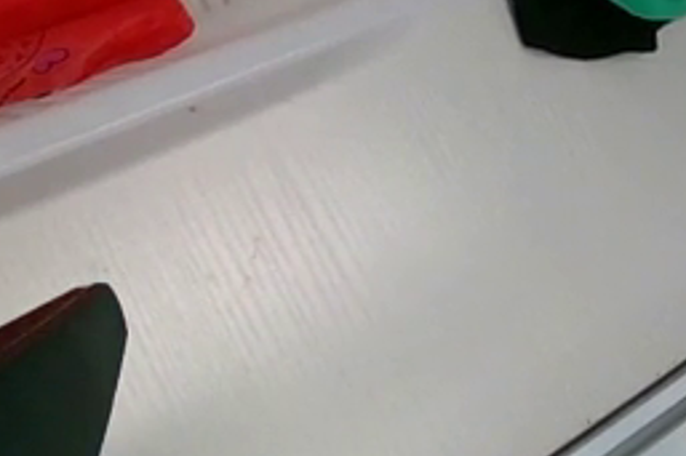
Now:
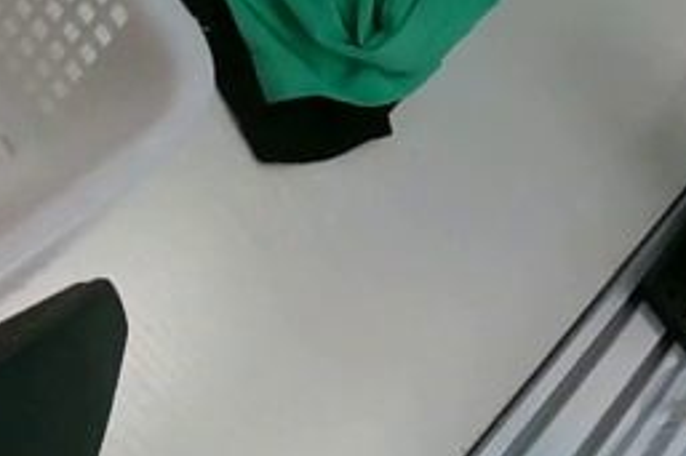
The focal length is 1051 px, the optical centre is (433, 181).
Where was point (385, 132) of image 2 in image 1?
[649, 47]
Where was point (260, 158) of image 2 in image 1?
[524, 42]
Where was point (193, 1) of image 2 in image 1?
out of view
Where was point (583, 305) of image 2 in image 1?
out of view
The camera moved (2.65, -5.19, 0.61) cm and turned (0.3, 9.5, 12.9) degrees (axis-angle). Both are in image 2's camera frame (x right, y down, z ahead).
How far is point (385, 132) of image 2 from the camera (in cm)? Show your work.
In image 1: (649, 47)
Lens distortion: small
Without the rotation = (649, 47) rotated by (-0.3, -9.5, -12.9) degrees = (439, 30)
Disparity in y = 30 − 132 = -102 px
Pixels from centre = 30 − 181 = -151 px
Depth = (focal length × move down − pixels from centre × move ahead) / disparity = (1051 × (-5.19) − (-151) × 0.61) / (-102) = (-5454.69 − (-92.11)) / (-102) = -5362.58 / (-102) = 52.6 cm
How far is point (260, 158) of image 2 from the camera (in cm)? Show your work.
In image 1: (524, 42)
Lens distortion: small
Without the rotation = (524, 42) rotated by (-0.3, -9.5, -12.9) degrees = (318, 50)
Disparity in y = 50 − 158 = -108 px
Pixels from centre = 50 − 181 = -131 px
Depth = (focal length × move down − pixels from centre × move ahead) / disparity = (1051 × (-5.19) − (-131) × 0.61) / (-108) = (-5454.69 − (-79.91)) / (-108) = -5374.78 / (-108) = 49.8 cm
